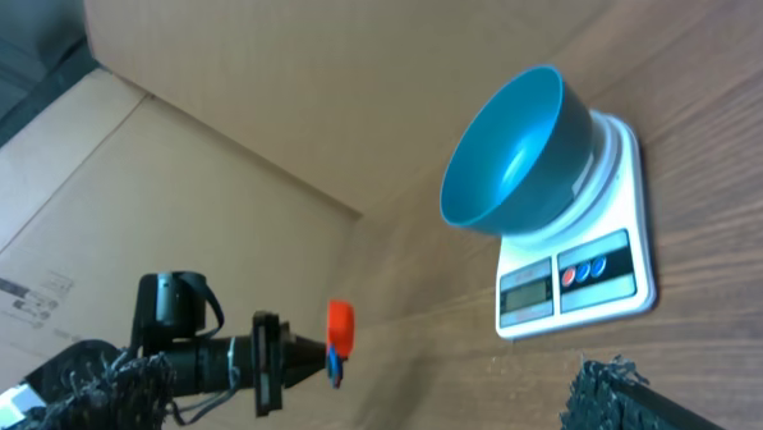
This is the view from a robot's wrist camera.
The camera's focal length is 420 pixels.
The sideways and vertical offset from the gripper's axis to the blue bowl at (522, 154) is 15.7cm right and 4.2cm down.
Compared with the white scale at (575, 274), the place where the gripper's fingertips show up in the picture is lower.
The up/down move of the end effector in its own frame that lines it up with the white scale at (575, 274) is 10.5cm down.
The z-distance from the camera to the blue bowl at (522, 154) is 44.9cm.
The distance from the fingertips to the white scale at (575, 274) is 29.6cm.
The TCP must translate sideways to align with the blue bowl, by 15.7cm right.
